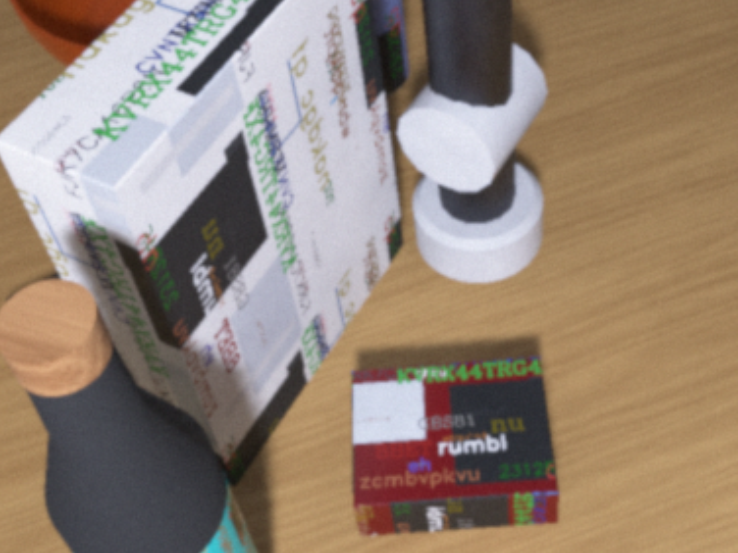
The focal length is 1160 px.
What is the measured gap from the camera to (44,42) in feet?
2.219

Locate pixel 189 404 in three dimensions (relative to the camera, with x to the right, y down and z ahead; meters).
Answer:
(-0.078, 0.056, 0.508)

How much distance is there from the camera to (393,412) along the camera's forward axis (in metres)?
0.540

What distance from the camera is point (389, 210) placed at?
0.605 meters

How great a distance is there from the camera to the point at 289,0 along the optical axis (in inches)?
17.56

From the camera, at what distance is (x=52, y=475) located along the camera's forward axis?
38.7 centimetres

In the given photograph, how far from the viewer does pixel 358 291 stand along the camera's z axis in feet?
1.988

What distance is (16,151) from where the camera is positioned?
1.344ft

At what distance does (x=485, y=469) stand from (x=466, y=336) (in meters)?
0.098

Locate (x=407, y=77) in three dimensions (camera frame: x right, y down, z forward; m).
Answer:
(0.024, -0.123, 0.714)

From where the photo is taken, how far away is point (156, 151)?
405mm
